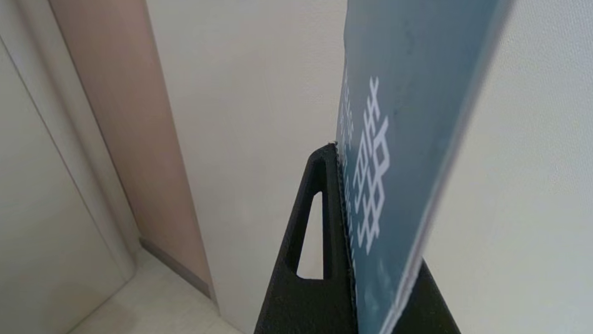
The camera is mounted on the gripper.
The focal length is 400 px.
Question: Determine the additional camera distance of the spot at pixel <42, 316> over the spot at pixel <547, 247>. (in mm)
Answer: approx. 555mm

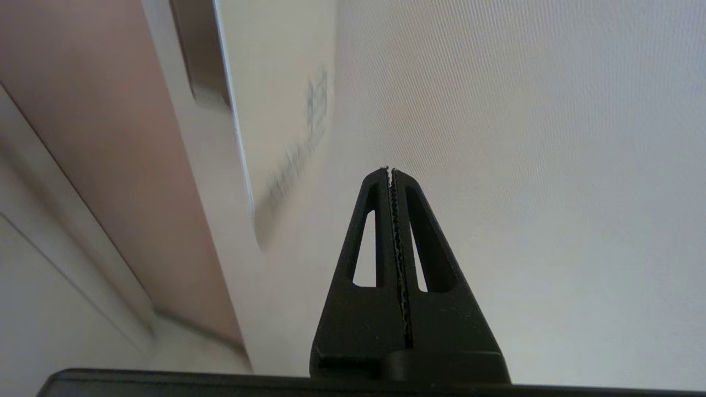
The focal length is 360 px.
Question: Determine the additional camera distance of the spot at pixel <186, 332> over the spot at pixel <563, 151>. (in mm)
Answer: approx. 759mm

